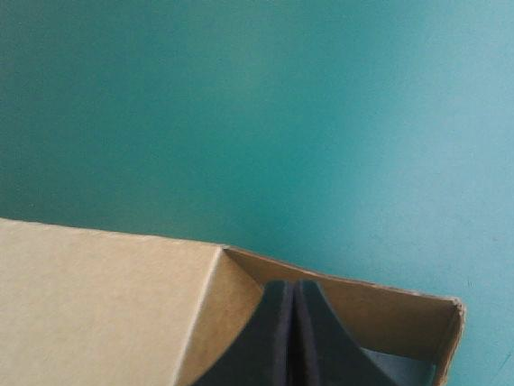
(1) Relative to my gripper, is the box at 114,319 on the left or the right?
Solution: Should be left.
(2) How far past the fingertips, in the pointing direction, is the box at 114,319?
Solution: Around 0.051 metres forward.
